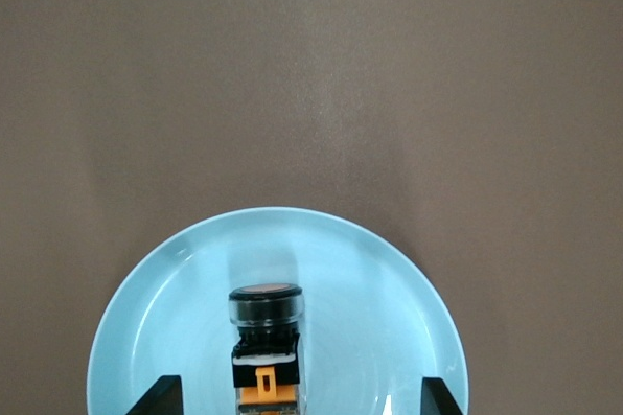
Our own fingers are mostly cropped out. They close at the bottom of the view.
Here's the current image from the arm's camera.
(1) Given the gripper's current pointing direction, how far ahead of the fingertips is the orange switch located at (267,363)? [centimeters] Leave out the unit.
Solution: 1.5
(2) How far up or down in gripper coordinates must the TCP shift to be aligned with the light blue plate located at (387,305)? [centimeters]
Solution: up 2.8
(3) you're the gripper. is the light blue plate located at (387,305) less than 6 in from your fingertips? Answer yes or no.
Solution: yes
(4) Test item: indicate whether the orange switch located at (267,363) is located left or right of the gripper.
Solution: left
